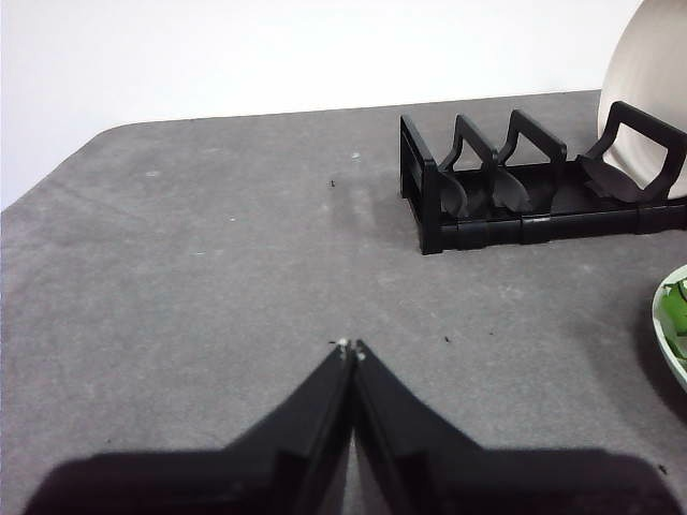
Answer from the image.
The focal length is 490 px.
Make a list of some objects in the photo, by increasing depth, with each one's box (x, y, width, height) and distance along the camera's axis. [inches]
- black dish rack: [400, 102, 287, 152]; 16.9 in
- white plate: [598, 0, 89, 198]; 17.9 in

